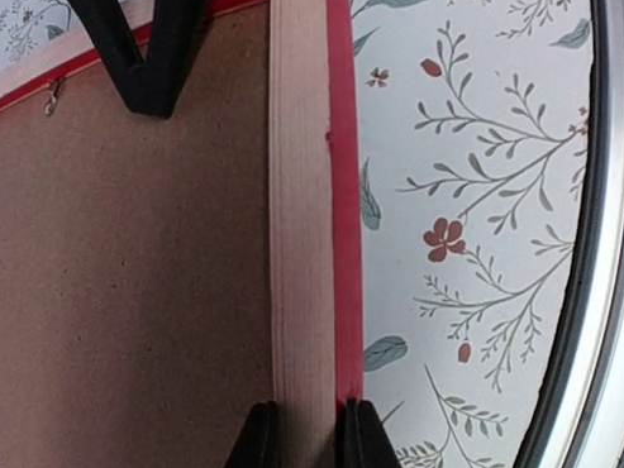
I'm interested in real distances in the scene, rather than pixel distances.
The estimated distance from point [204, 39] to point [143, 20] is 0.8 inches.
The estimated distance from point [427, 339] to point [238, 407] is 3.7 inches.
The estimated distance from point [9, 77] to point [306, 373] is 7.4 inches.
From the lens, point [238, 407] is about 4.4 inches away.
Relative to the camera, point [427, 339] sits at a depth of 6.9 inches.
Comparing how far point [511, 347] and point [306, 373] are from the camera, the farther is point [511, 347].
